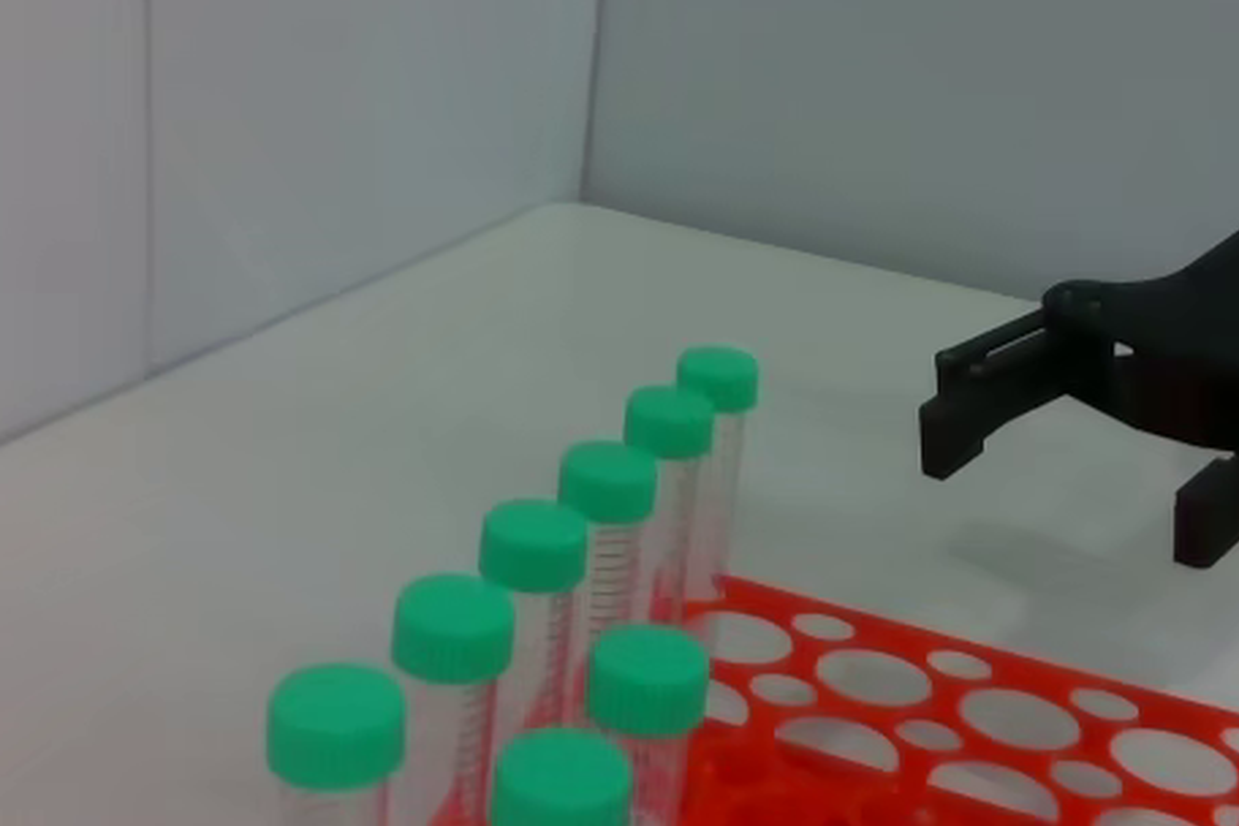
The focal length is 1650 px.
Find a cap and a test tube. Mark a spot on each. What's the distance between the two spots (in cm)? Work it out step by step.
Cap: pixel (563, 778), depth: about 24.4 cm
Test tube: pixel (335, 721), depth: about 25.1 cm
Offset in the image plane: about 3.6 cm
Depth offset = 25.1 - 24.4 = 0.7 cm
Distance = sqrt(offset in the image plane^2 + depth offset^2) = sqrt(3.6^2 + 0.7^2) = 3.7 cm
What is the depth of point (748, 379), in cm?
41.5
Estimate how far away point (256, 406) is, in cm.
65.1
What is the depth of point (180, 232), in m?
0.657
